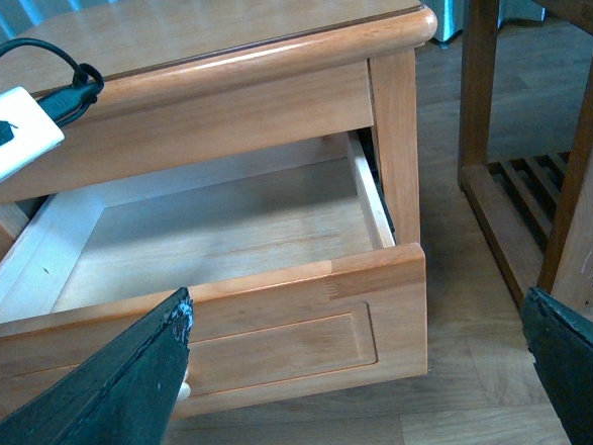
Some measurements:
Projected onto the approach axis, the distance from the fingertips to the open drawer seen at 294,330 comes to 4.6 in.
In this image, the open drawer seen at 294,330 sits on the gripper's left.
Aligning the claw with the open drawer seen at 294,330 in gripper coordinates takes 0.9 in to the left and 5.5 in down.
